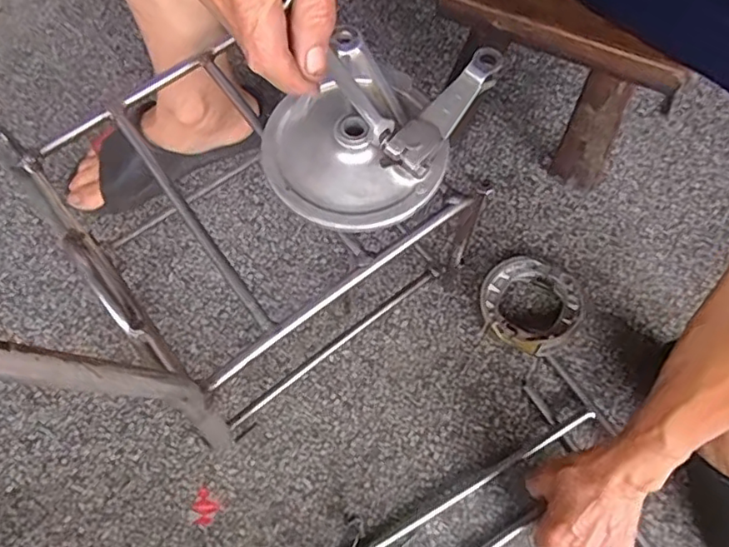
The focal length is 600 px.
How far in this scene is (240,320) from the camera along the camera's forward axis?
62.2 cm

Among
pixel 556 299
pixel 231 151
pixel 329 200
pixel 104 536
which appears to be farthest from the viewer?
pixel 231 151

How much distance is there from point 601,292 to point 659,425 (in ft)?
0.840

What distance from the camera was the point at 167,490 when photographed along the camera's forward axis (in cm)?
55.6

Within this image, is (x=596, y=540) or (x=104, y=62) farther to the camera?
(x=104, y=62)

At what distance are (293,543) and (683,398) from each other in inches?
13.77

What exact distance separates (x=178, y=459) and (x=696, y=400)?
441 mm

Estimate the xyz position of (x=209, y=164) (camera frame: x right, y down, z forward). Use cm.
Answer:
(-18.0, -12.7, 69.2)

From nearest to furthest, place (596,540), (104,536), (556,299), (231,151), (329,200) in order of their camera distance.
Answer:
(329,200), (596,540), (104,536), (556,299), (231,151)

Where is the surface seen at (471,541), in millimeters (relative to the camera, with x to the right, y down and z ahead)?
(98, 245, 545)

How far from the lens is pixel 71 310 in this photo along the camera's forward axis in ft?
2.049

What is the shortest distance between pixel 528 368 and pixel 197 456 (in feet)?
1.112

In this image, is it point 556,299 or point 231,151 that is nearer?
point 556,299

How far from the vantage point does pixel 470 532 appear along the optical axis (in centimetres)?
54.9

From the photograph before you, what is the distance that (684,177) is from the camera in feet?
2.329

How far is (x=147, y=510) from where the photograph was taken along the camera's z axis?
1.799 ft

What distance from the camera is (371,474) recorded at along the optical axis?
56.5cm

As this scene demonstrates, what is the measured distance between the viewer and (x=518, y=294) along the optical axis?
645mm

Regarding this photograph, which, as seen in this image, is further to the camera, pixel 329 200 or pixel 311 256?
pixel 311 256

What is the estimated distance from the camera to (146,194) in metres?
0.664

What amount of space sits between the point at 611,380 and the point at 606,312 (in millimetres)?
73

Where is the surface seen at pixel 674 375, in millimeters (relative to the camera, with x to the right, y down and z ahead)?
(204, 67, 402)

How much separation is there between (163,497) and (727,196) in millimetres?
688
